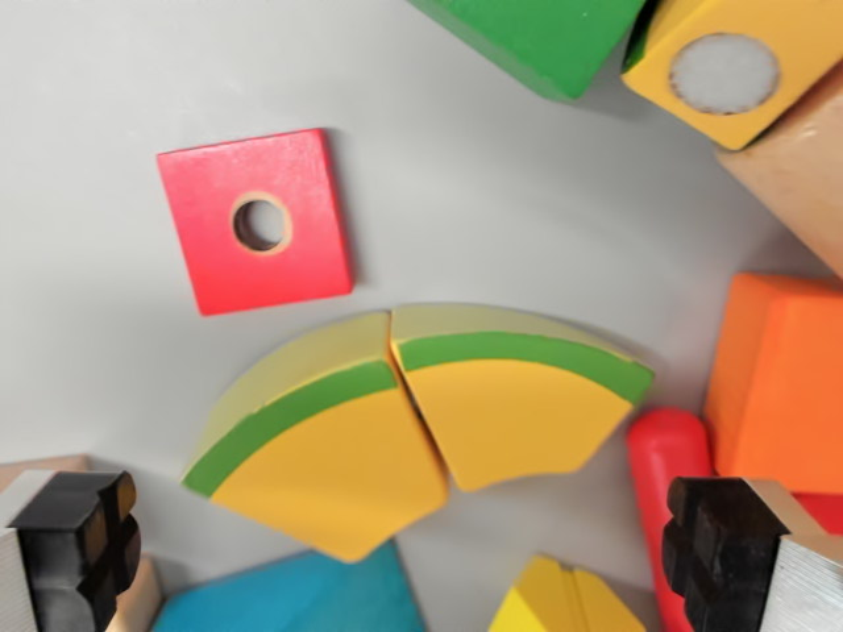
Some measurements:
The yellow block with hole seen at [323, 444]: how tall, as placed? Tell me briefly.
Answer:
I'd say 26 millimeters.
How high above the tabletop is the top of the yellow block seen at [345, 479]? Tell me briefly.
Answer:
Its top is 25 millimeters up.
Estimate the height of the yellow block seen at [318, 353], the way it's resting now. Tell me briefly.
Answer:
Its top is 22 millimeters up.
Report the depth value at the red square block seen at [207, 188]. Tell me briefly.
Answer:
About 138 millimeters from the camera.
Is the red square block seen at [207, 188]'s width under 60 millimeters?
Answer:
yes
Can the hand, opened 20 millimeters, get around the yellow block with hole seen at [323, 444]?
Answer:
no
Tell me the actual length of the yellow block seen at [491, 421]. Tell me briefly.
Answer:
It measures roughly 40 millimeters.
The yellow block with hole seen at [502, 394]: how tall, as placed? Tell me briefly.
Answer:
It stands 21 millimeters high.
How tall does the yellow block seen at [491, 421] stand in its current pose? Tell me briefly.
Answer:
It stands 20 millimeters high.
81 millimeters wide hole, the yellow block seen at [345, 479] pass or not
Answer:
yes
